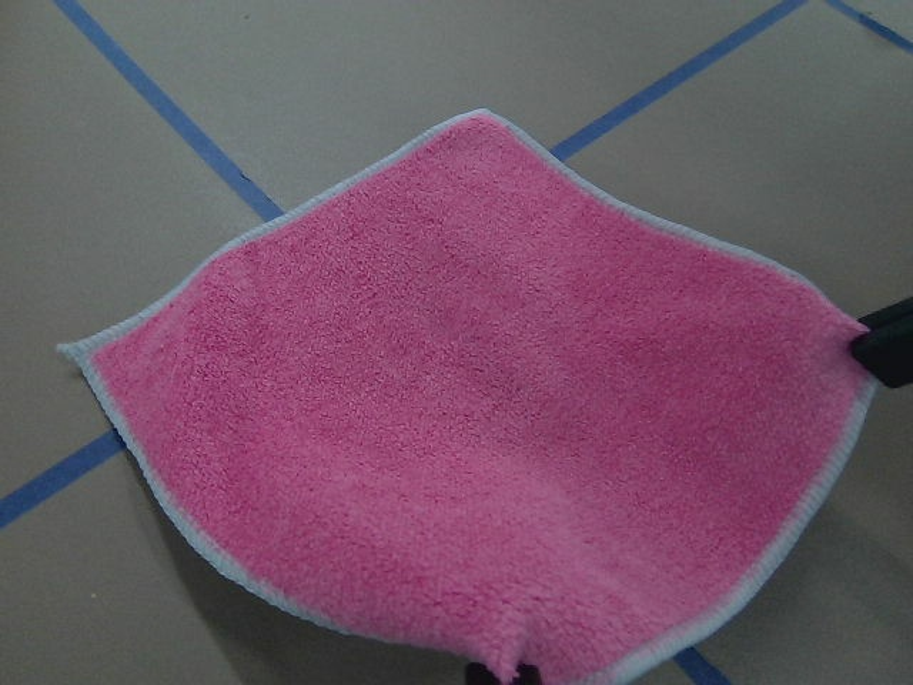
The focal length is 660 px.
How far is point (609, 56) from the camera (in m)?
0.392
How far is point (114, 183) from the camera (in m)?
0.315
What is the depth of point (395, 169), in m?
0.324
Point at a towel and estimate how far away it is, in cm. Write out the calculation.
Location: (477, 410)
Endpoints: (203, 264), (775, 565)
Span in the image = √((775 - 203)² + (565 - 264)²) = 646 px
Physical span ≈ 24.8 cm
Distance = focal length · physical span / span in the image = 660 · 24.8 / 646 = 25.3 cm
